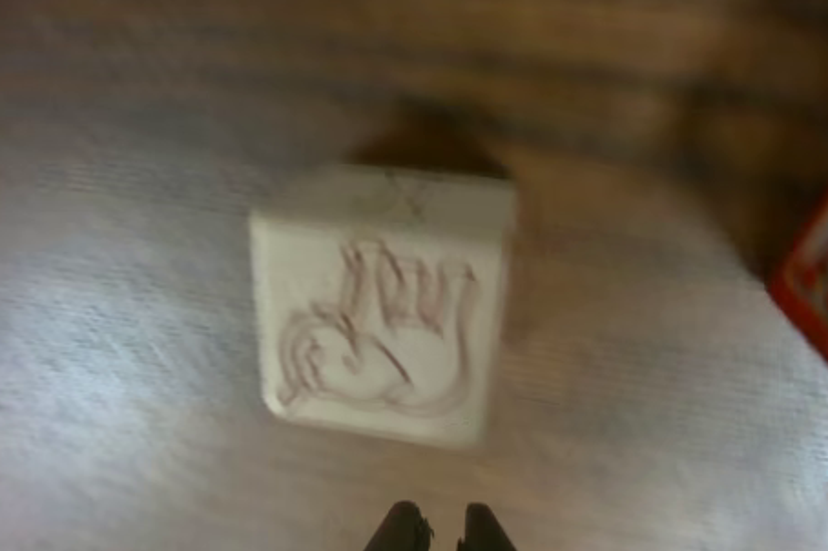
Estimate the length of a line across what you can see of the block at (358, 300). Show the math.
Real size ≈ 3.1 cm
Endpoints: (256, 289), (501, 316)
Apparent size = √((501 − 256)² + (316 − 289)²) = 246 px
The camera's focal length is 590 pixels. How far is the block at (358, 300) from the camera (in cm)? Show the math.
Distance from the camera = focal length × real size ÷ apparent size = 590 × 3.1 ÷ 246 = 7.4 cm
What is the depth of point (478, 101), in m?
0.09
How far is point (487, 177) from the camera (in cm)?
9.4
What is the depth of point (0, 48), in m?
0.10
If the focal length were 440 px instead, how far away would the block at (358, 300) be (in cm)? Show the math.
Distance from the camera = focal length × real size ÷ apparent size = 440 × 3.1 ÷ 246 = 5.5 cm
